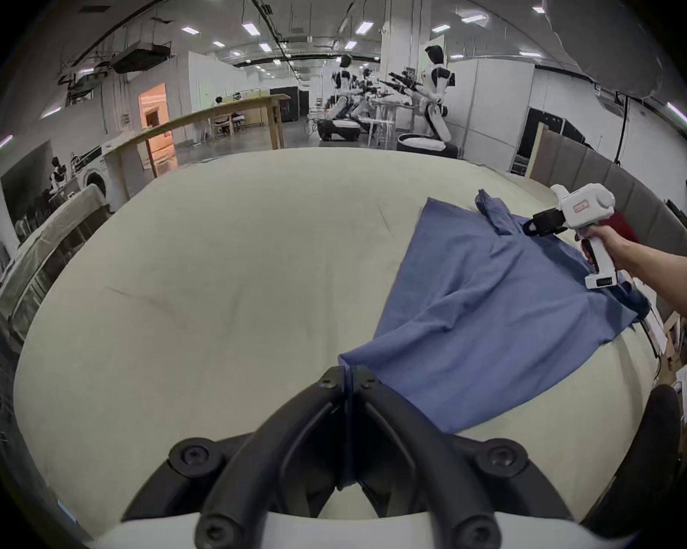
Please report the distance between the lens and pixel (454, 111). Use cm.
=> It's 250.5 cm away.
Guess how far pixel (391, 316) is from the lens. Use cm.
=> It's roughly 20.6 cm from the lens.
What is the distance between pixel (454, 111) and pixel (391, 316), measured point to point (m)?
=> approx 3.943 m
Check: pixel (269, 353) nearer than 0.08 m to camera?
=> nope
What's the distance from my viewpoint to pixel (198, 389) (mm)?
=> Close to 140 mm.
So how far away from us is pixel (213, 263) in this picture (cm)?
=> Roughly 25.8 cm.
